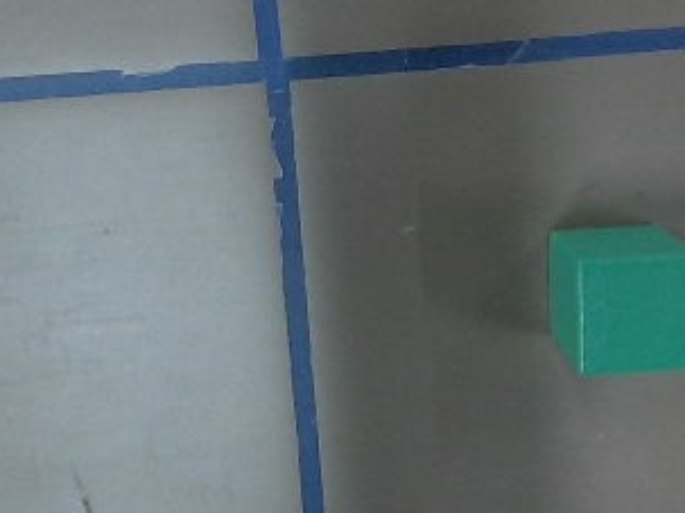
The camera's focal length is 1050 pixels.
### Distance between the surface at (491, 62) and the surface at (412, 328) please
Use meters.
~0.122 m.

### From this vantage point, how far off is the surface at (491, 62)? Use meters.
~0.436 m.

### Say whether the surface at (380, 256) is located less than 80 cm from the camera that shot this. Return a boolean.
True

